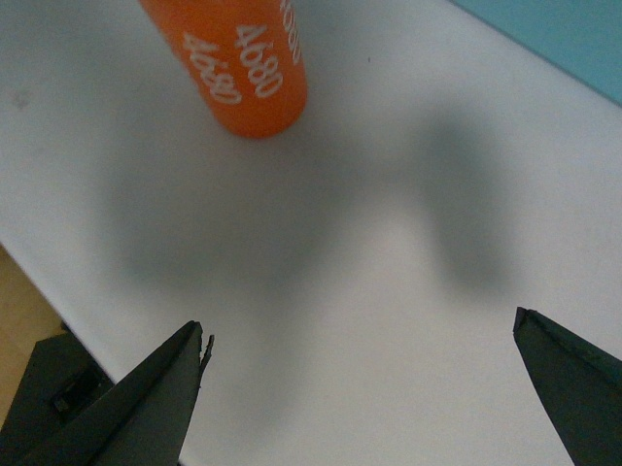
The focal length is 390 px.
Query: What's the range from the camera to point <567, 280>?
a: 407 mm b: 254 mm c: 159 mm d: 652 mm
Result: c: 159 mm
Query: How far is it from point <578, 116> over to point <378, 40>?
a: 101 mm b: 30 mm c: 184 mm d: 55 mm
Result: a: 101 mm
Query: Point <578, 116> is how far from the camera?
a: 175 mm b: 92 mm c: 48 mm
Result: a: 175 mm
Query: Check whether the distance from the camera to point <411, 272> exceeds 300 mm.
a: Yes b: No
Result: b: No
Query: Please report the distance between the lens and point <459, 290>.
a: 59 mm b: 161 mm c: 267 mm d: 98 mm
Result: b: 161 mm
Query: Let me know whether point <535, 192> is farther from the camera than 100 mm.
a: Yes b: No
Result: a: Yes
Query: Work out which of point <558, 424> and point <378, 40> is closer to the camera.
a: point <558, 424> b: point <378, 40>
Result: a: point <558, 424>
